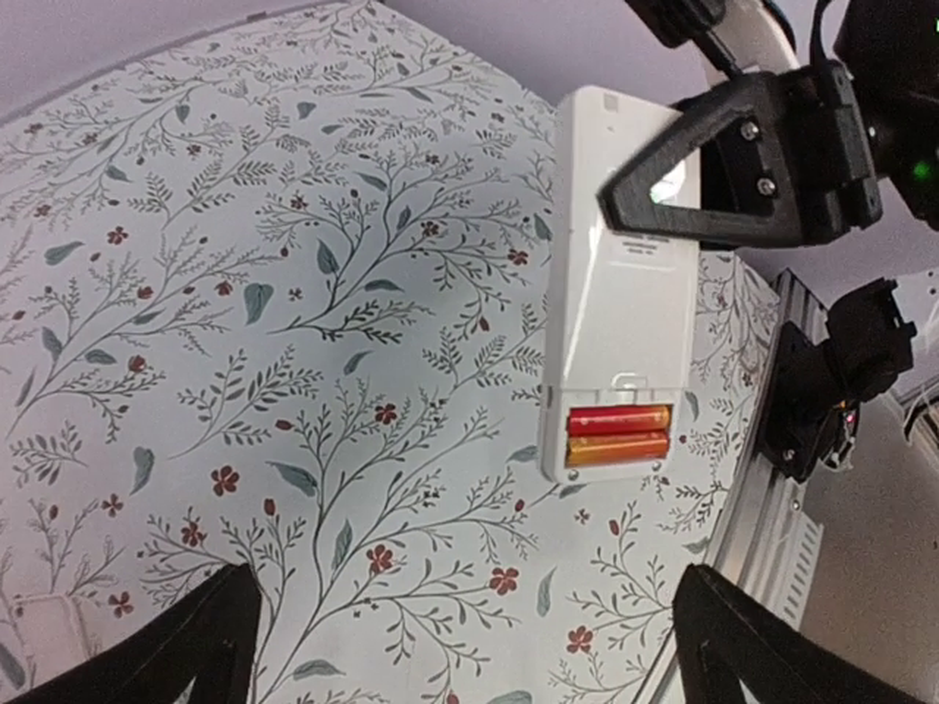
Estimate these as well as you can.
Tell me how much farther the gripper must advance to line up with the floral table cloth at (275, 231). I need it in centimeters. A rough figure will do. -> 28 cm from the fingertips.
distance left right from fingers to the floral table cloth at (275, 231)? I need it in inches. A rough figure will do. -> Looks like 6 in left.
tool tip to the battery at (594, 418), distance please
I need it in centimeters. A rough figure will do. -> About 9 cm from the battery at (594, 418).
